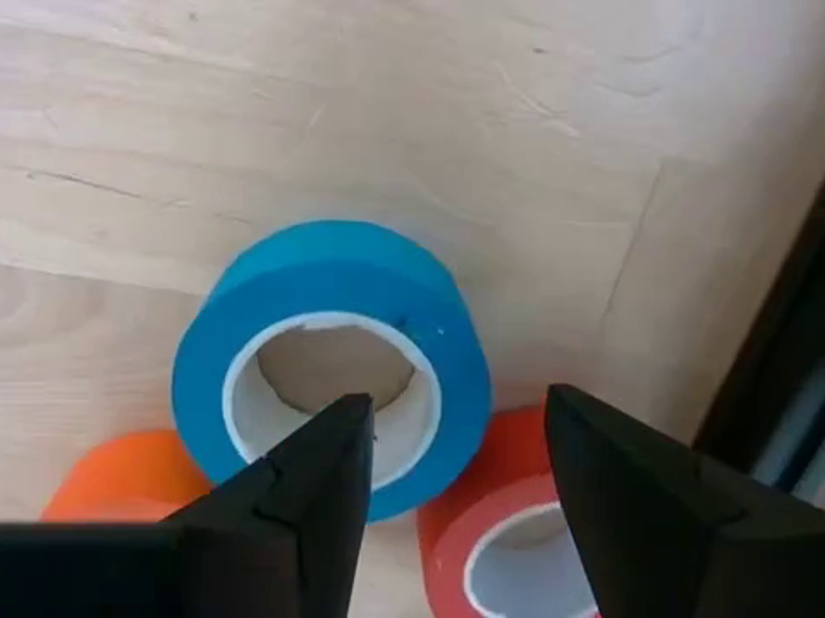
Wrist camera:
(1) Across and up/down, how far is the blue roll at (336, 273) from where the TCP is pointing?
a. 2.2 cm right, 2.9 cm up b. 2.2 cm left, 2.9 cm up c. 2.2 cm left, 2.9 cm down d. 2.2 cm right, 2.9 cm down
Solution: b. 2.2 cm left, 2.9 cm up
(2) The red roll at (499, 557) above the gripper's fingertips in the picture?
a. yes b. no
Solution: b. no
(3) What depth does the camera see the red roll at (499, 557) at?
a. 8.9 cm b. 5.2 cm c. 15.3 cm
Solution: c. 15.3 cm
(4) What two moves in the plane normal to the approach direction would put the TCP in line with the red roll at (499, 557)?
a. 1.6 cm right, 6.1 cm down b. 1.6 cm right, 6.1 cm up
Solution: a. 1.6 cm right, 6.1 cm down
